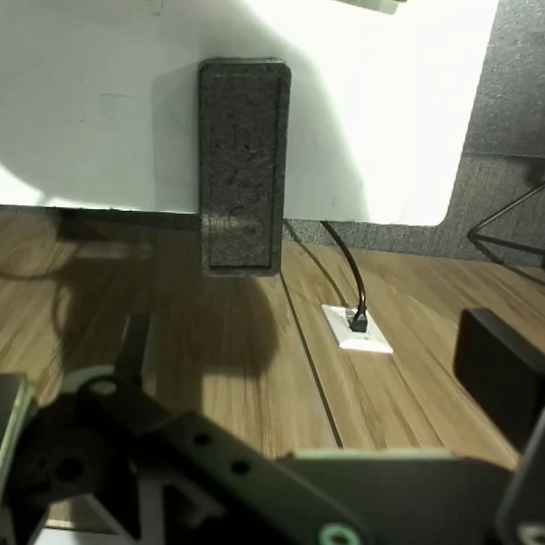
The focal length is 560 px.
- What is the longest dimension of the black eraser at [244, 166]?
- 12.8 centimeters
- Does a 4 centimeters opening suffice to grasp the black eraser at [244, 166] across its width? True or false?
- false
- Given the black eraser at [244, 166] and the plugged-in wall outlet at [361, 340], return the one closer to the camera.
- the black eraser
